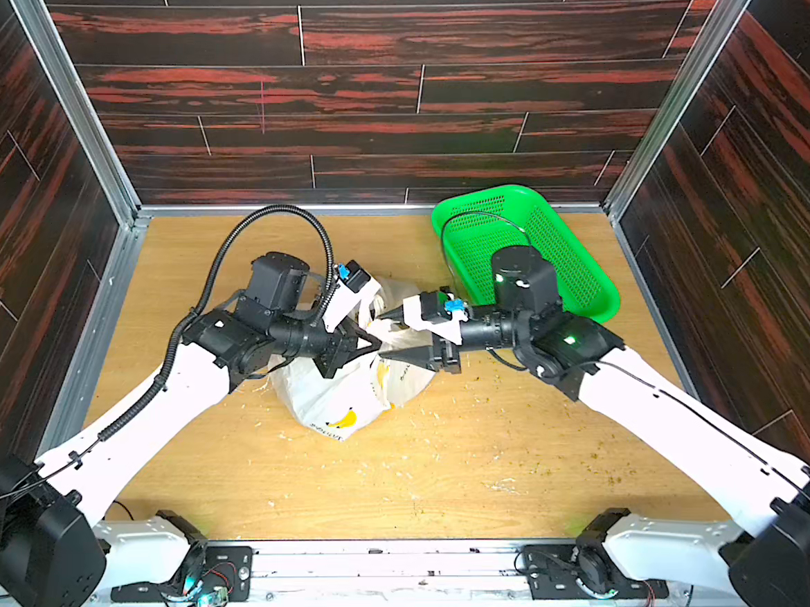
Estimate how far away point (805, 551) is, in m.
0.380
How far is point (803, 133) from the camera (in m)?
0.742
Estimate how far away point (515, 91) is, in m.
0.997
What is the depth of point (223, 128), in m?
1.067
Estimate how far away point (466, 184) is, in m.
1.202
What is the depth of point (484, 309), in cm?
62.8
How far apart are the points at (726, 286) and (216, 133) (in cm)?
101.9
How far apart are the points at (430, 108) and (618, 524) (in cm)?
77.0
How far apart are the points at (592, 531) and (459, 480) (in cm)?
22.1
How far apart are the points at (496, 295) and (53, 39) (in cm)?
88.9
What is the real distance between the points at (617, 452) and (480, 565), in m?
0.308
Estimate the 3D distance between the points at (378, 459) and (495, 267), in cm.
44.9
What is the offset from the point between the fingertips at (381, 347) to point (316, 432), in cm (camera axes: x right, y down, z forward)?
-9.7, 14.1, 5.4
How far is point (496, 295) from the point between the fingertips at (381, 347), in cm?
20.0
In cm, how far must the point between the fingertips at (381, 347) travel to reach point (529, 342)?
22.5
